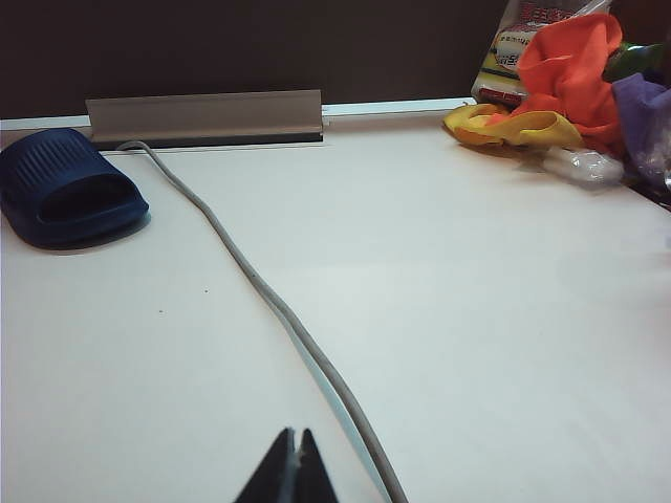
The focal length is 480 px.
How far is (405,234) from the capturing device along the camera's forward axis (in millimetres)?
458

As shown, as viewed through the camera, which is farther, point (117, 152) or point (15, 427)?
point (117, 152)

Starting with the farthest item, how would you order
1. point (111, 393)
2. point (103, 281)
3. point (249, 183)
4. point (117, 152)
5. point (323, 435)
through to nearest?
1. point (117, 152)
2. point (249, 183)
3. point (103, 281)
4. point (111, 393)
5. point (323, 435)

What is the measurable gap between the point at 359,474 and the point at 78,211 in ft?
1.238

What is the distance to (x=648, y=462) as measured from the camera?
0.243m

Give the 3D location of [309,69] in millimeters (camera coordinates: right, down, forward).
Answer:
(-51, -291, 772)

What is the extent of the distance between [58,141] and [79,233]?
0.121 m

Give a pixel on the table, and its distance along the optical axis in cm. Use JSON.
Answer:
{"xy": [472, 315], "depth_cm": 34.8}

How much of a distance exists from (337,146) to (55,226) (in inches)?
14.82

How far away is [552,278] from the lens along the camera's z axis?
38.6 centimetres

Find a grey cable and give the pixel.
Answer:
[274, 304]

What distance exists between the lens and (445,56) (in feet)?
2.524

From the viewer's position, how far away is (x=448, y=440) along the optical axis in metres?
0.258

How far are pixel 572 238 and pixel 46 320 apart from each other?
17.58 inches

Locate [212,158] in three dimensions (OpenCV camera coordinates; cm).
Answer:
(-17.9, -12.7, 66.2)

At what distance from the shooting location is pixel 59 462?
255 millimetres

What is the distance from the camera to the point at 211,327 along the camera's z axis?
348 millimetres

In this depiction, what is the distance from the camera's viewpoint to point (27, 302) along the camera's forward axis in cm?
38.4

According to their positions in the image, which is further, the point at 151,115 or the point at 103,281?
the point at 151,115
